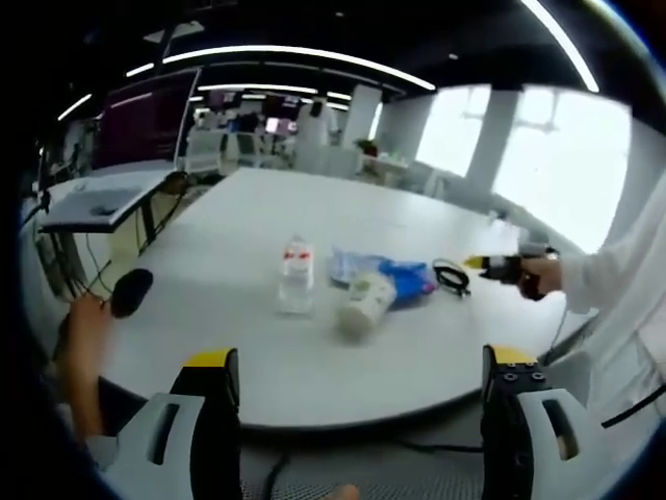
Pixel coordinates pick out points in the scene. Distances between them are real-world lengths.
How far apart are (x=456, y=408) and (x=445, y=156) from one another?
160.35 inches

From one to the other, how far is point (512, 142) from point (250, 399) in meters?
3.37

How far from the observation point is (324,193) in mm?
885

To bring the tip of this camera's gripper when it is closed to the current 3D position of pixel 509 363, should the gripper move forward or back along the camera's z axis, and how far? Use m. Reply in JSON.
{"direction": "back", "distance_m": 0.052}

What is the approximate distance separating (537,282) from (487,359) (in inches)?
14.46

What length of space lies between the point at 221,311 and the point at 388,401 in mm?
258

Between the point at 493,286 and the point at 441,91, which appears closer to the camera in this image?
the point at 493,286

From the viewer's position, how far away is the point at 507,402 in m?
0.05

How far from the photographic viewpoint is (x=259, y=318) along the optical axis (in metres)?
0.29

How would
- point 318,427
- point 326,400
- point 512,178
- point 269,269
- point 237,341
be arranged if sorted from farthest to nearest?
point 512,178, point 269,269, point 237,341, point 326,400, point 318,427

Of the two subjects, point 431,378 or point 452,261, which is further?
point 452,261

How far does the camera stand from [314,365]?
247 millimetres

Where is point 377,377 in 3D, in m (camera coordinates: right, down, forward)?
(0.028, 0.155, 0.251)

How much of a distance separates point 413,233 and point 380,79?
17.398 ft

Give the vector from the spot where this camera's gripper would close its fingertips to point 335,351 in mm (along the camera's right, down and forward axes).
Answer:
(-23, 76, 149)

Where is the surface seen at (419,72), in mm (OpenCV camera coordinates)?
(1380, -3899, 3346)

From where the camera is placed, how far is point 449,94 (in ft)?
10.55

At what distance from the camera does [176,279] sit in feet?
0.94

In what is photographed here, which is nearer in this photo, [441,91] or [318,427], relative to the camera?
[318,427]

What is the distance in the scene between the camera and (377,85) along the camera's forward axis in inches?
180.49

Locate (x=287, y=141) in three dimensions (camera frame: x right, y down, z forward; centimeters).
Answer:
(-104.9, -178.6, 300.5)

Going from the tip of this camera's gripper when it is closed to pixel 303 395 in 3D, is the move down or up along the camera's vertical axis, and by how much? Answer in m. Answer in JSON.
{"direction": "down", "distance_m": 0.106}

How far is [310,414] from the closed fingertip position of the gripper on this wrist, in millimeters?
143

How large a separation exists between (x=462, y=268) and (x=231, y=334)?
0.58 metres

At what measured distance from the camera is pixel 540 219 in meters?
1.84

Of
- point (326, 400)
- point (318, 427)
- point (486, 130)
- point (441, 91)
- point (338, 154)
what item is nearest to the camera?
point (318, 427)

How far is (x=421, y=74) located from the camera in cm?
338.5
